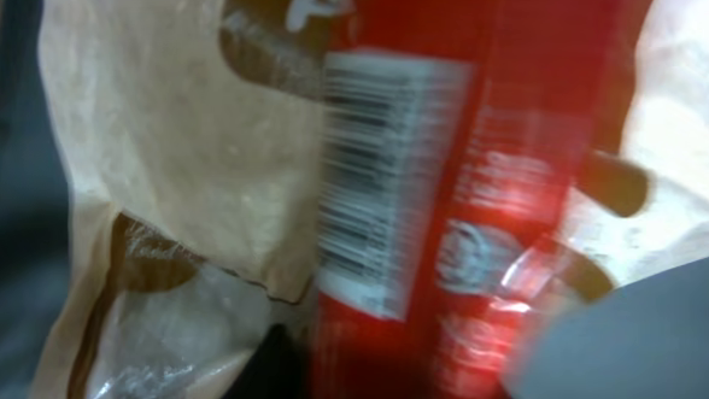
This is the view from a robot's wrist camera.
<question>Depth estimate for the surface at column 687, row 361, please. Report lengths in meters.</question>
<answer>0.112 meters, roughly.</answer>
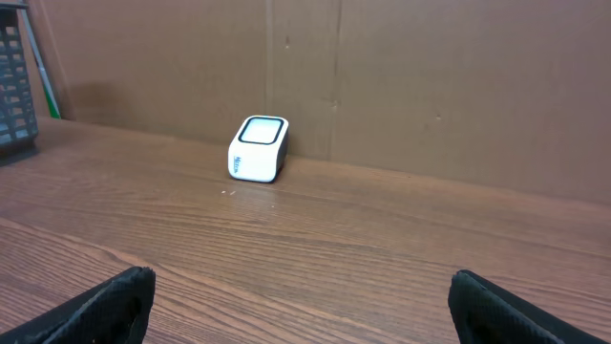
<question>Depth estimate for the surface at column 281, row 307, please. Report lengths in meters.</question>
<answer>0.316 meters, roughly.</answer>
